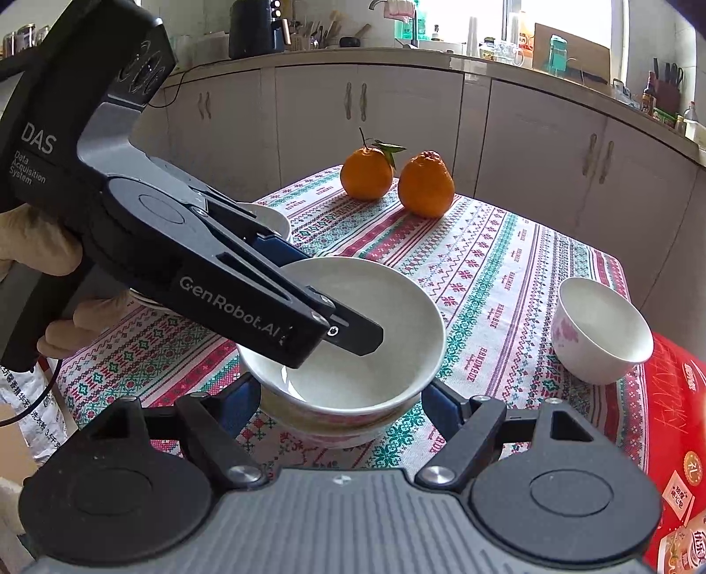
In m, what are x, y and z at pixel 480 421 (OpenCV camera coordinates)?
(0.039, 0.033, 0.082)

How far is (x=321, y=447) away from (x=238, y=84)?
4.938 ft

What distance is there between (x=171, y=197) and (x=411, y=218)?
379 mm

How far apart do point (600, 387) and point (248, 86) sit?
1518 mm

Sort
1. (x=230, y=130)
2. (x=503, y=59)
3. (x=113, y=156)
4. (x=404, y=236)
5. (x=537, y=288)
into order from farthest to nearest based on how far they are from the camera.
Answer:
(x=230, y=130)
(x=503, y=59)
(x=404, y=236)
(x=537, y=288)
(x=113, y=156)

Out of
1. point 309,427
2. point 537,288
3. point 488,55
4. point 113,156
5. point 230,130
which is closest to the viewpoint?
point 113,156

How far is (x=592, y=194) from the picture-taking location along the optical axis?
0.764m

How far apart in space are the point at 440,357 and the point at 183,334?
221mm

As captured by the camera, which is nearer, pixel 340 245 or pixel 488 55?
pixel 340 245

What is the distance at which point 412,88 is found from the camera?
88.5 cm

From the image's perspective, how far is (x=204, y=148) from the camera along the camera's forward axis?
4.925ft

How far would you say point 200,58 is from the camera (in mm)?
1212

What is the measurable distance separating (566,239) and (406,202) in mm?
277

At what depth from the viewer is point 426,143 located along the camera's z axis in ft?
3.228

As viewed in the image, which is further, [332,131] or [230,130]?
[230,130]

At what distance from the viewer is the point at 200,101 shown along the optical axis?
4.324ft

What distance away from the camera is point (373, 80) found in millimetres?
926

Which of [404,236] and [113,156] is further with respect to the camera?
[404,236]

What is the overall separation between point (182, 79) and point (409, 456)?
6.127ft

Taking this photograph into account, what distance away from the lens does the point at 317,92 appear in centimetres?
104.7

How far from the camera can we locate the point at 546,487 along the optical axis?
4.4 cm

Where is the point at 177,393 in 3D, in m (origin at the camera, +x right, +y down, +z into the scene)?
(-0.123, 0.068, 0.219)

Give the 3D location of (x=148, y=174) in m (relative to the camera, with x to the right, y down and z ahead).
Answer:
(-0.077, -0.051, 0.108)
